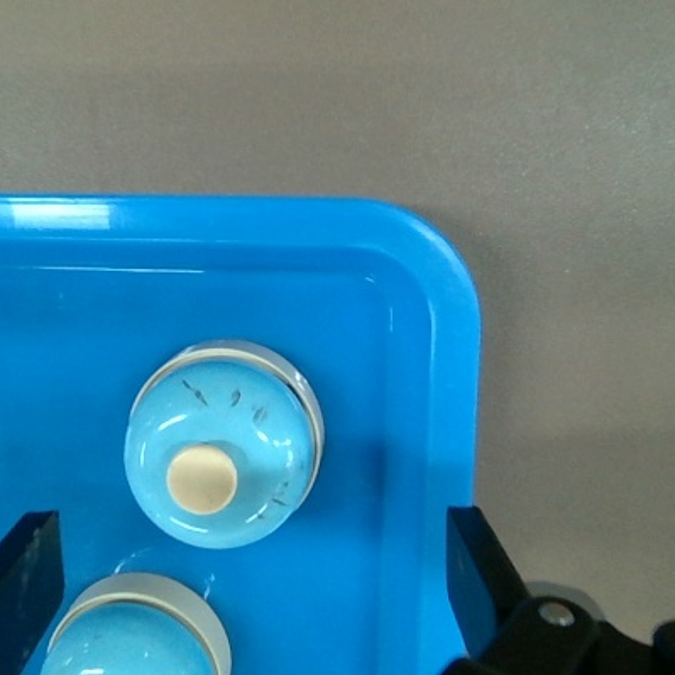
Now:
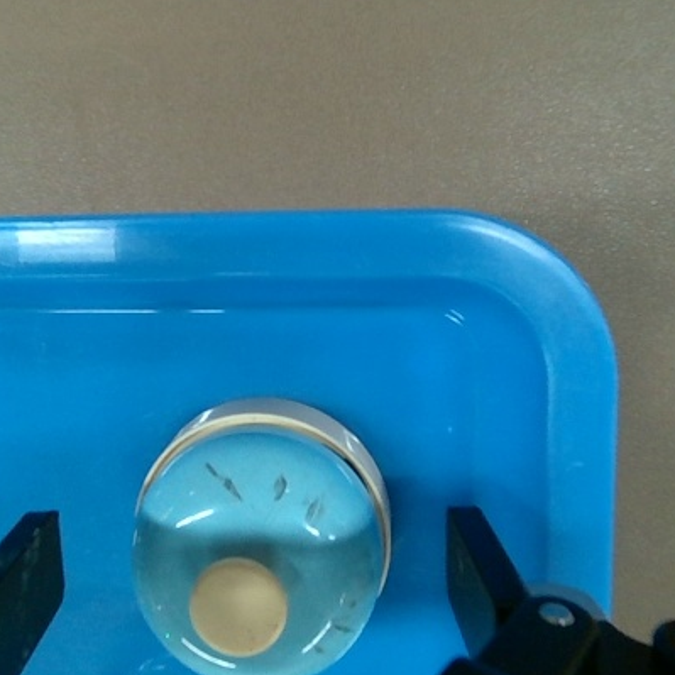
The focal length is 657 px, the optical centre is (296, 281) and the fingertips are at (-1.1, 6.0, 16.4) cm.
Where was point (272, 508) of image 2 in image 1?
[229, 412]
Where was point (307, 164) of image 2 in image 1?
[268, 161]
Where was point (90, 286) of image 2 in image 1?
[97, 249]
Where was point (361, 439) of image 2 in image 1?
[304, 375]
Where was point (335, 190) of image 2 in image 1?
[289, 181]
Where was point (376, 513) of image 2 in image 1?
[308, 425]
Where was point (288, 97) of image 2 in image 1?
[255, 109]
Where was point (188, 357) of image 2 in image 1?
[174, 307]
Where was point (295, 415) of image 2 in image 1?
[253, 352]
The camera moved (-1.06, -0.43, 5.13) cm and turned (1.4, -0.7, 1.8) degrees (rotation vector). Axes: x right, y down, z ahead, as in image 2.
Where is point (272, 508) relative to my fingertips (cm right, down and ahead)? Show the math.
Match in image 1: (229, 412)
Lens distortion: small
Without the rotation = (229, 412) rotated by (-1.4, 0.7, -1.8) degrees = (241, 431)
Shift in y = 431 - 508 = -77 px
Pixels from centre = 431 - 281 = 150 px
Depth = (focal length · move down - pixels from centre · move ahead) / shift = (657 · (-0.43) - 150 · 5.13) / (-77) = (-282.51 - 769.5) / (-77) = -1052.01 / (-77) = 13.7 cm
Right of the camera = (x - centre x) · depth / focal length = (272 - 296) · 13.7 / 657 = -0.5 cm
Down from the camera = (y - centre y) · depth / focal length = (508 - 281) · 13.7 / 657 = 4.7 cm
From the fingertips = (right, down, depth) - fingertips = (-0.5, 4.7, 13.7) - (-1.1, 6.0, 16.4) = (0.6, -1.3, -2.7) cm
Between the fingers? maybe
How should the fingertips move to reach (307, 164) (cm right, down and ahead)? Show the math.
Match in image 1: (268, 161)
Lens distortion: small
Without the rotation = (268, 161) rotated by (-1.4, 0.7, -1.8) degrees = (273, 178)
Shift in x = 273 - 307 = -34 px
Pixels from centre = 273 - 296 = -23 px
Depth = (focal length · move right - pixels from centre · move ahead) / shift = (657 · (-1.06) - (-23) · 5.13) / (-34) = (-696.42 - (-117.99)) / (-34) = -578.43 / (-34) = 17.0 cm
Right of the camera = (x - centre x) · depth / focal length = (307 - 296) · 17.0 / 657 = 0.3 cm
Down from the camera = (y - centre y) · depth / focal length = (164 - 281) · 17.0 / 657 = -3.0 cm
From the fingertips = (right, down, depth) - fingertips = (0.3, -3.0, 17.0) - (-1.1, 6.0, 16.4) = (1.4, -9.0, 0.6) cm
Between the fingers? no
